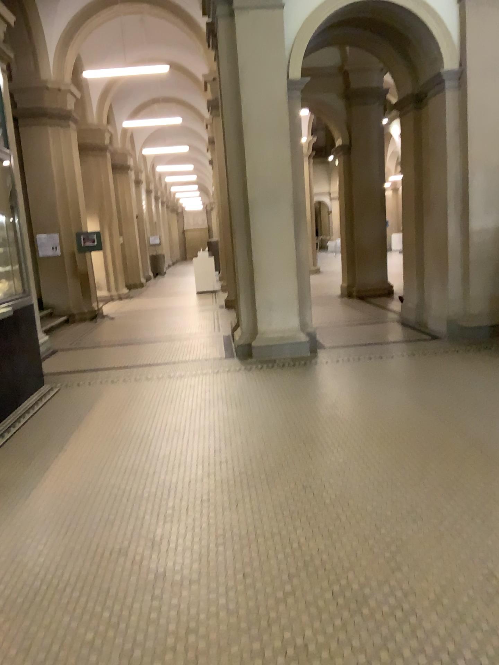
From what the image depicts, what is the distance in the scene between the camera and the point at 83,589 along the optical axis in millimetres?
2396

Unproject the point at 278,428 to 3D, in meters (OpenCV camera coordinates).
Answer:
(0.21, 0.74, 4.21)

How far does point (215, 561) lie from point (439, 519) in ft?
3.67

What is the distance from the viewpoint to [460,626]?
2025 millimetres

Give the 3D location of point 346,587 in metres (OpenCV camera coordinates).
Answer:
(0.39, 1.06, 2.29)

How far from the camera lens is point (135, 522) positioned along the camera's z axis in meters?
2.94

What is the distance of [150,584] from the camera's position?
2.40 meters

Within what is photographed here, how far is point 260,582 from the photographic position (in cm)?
236

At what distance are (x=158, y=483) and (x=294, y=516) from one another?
942 millimetres

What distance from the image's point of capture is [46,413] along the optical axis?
4.91 metres

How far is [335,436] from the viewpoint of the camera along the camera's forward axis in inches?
156

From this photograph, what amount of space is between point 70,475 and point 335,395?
7.77ft

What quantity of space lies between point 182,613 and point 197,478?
125 centimetres

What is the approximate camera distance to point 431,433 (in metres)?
3.90

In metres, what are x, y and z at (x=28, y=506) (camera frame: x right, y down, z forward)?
(-1.29, 1.02, 3.22)

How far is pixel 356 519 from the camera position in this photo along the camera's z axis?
9.20 feet
